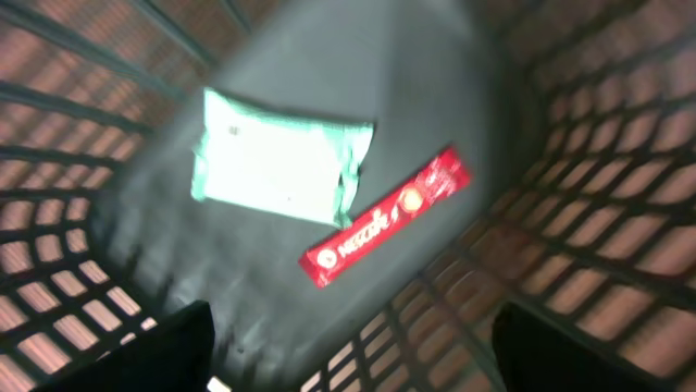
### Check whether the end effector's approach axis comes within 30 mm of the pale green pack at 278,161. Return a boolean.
False

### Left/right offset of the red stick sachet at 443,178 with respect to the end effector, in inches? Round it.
Right by 3 in.

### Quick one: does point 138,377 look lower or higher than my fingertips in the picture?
Lower.

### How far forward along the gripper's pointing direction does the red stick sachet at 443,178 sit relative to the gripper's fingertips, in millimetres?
Approx. 195 mm.

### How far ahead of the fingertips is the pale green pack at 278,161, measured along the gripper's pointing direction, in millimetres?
Approx. 185 mm.

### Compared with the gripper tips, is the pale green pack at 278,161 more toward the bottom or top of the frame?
Top.

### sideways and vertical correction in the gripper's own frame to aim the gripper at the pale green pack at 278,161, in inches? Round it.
Left by 2 in, down by 1 in.

